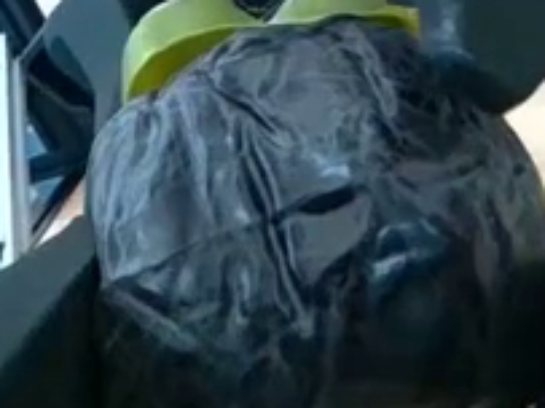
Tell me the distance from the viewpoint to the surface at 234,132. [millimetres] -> Close to 84 millimetres.
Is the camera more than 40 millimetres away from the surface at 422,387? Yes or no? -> yes
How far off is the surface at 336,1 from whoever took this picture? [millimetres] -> Around 100 millimetres.
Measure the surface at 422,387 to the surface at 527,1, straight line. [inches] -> The distance is about 1.5 inches.
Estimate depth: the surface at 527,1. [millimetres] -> Depth: 85 millimetres.
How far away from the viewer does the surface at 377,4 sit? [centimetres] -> It's 10.0 centimetres away.
